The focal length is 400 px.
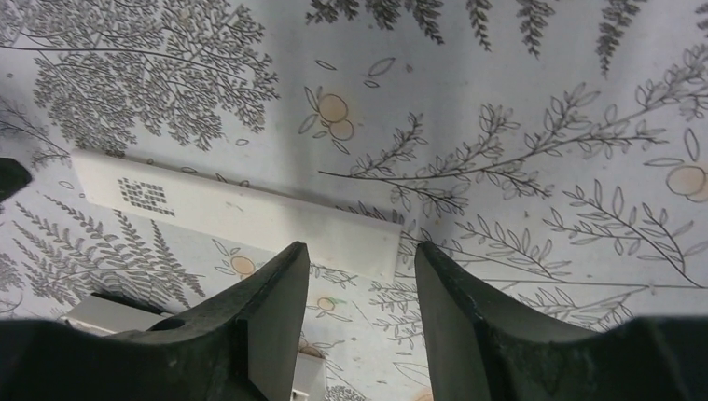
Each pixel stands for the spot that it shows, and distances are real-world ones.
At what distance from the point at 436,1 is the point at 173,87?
9.9 centimetres

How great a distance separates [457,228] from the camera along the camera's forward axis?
0.141 metres

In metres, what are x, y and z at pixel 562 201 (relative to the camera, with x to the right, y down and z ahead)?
(0.065, 0.000, 0.124)

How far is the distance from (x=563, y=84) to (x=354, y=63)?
59mm

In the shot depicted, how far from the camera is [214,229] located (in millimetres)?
183

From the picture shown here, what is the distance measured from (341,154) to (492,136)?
50mm

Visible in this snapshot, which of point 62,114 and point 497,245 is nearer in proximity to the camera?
point 497,245

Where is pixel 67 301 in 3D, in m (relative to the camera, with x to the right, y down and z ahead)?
(-0.190, 0.067, 0.270)

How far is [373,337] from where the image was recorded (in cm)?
18.7

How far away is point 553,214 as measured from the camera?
0.416 feet

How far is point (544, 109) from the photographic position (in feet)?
0.366

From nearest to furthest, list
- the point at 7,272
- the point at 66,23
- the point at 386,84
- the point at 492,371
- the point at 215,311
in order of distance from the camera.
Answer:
the point at 492,371 < the point at 215,311 < the point at 386,84 < the point at 66,23 < the point at 7,272

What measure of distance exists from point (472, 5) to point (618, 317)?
0.116 metres

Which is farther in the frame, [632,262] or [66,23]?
[66,23]

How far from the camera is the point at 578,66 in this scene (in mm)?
103

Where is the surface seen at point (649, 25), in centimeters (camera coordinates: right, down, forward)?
(7.1, -4.2, 9.4)

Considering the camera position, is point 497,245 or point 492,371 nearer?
point 492,371

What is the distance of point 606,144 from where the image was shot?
0.363ft

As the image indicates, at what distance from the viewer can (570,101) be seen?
4.26 inches

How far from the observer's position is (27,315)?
303 mm

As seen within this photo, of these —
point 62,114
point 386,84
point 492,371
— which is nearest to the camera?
point 492,371

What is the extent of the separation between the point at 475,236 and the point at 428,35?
0.069 meters

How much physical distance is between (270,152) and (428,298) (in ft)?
0.253
